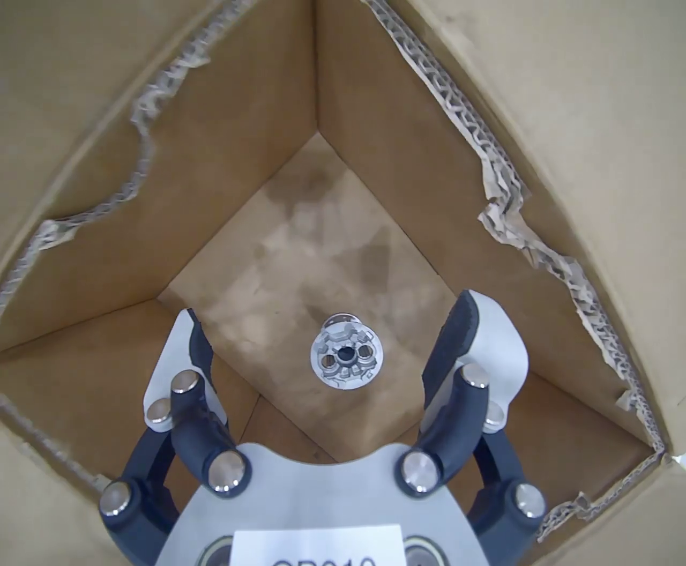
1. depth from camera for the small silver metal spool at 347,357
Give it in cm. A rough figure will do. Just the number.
21
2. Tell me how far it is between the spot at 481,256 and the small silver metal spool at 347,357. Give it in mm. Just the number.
125
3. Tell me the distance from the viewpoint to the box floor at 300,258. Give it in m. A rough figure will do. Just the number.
0.25
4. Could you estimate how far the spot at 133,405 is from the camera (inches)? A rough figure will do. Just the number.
6
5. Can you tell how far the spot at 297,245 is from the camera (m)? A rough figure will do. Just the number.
0.24
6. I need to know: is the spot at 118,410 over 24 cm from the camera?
no
